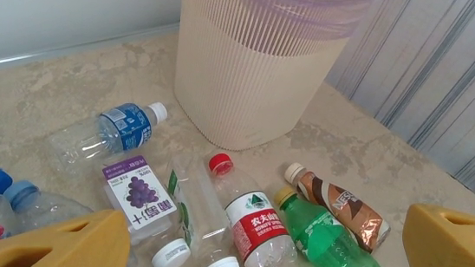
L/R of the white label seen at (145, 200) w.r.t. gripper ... left
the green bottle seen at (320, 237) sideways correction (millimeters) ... 72 to the right
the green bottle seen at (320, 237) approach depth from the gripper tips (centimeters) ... 23.1
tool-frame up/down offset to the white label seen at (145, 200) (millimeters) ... 208 down
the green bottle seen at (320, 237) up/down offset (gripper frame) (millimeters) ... 266 down
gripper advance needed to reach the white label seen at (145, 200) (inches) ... 9.1
